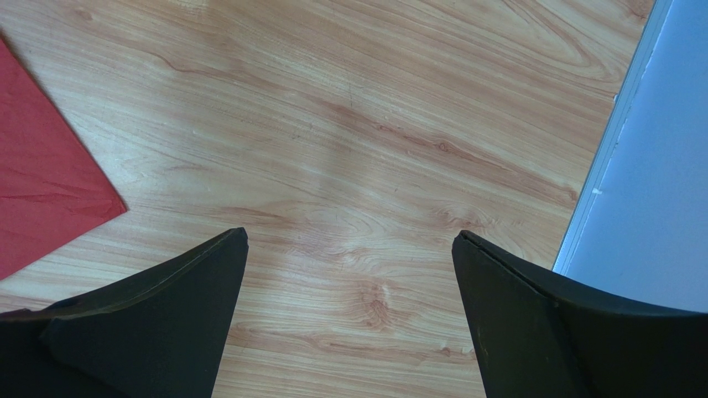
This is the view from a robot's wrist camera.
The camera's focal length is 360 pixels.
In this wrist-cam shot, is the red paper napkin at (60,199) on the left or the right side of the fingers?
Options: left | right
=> left
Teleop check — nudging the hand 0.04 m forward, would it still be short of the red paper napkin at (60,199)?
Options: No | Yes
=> Yes
